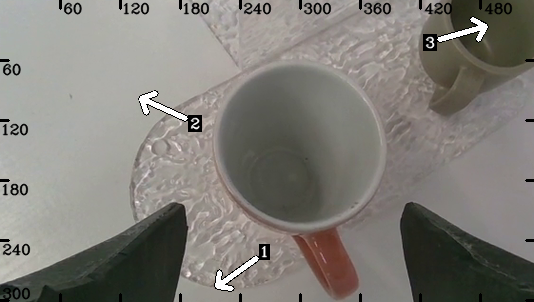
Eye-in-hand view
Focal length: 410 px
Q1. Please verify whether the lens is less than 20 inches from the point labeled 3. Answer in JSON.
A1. {"answer": true}

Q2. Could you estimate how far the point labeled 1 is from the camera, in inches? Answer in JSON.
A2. {"answer_in": 8.9}

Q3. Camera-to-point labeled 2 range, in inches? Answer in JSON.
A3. {"answer_in": 9.9}

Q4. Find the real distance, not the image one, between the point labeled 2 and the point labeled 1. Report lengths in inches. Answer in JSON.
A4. {"answer_in": 4.7}

